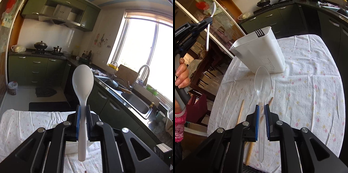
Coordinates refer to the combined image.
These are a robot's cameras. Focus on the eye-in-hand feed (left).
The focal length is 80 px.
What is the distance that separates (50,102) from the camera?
144.1 centimetres

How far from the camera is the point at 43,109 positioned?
4.003 feet

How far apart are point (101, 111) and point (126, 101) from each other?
0.948 feet

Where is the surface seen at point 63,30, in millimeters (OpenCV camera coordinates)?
(-570, -1460, 1724)

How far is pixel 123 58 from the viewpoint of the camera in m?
1.368

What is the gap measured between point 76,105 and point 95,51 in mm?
1252

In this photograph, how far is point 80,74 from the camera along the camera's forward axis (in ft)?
0.448

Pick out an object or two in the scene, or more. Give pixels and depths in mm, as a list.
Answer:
- white spoon (83,85): 132 mm

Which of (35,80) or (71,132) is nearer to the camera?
(71,132)

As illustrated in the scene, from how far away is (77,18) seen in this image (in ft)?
5.075

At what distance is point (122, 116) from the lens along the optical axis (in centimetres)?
61.7

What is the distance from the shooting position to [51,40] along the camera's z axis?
1.697 metres

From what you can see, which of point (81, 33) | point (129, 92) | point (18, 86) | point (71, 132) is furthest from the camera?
point (81, 33)

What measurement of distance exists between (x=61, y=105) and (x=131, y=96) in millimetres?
1232

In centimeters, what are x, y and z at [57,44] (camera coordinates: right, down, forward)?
(-74.0, -109.8, 185.7)

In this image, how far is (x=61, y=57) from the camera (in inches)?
62.83

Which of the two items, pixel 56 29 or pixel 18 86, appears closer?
pixel 18 86

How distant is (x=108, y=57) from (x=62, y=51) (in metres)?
1.275
